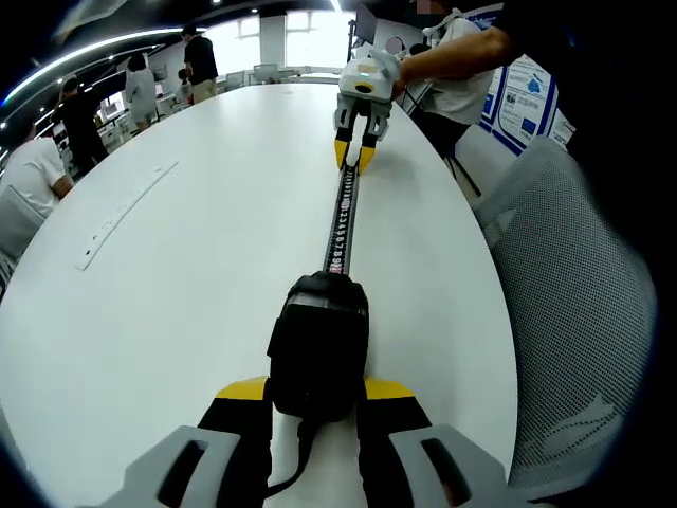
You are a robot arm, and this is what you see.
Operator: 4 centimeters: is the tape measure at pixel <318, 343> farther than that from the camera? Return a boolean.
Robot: True
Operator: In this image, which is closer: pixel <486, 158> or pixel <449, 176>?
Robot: Pixel <449, 176> is nearer.
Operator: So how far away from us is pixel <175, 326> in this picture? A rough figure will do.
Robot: About 17 centimeters from the camera.
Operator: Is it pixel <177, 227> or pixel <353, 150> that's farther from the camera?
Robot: Pixel <353, 150> is deeper.
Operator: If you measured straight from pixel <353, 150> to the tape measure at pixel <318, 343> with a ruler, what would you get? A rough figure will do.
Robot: My estimate is 39 centimeters.
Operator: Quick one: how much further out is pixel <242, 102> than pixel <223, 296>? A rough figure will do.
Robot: Pixel <242, 102> is farther by 54 centimeters.
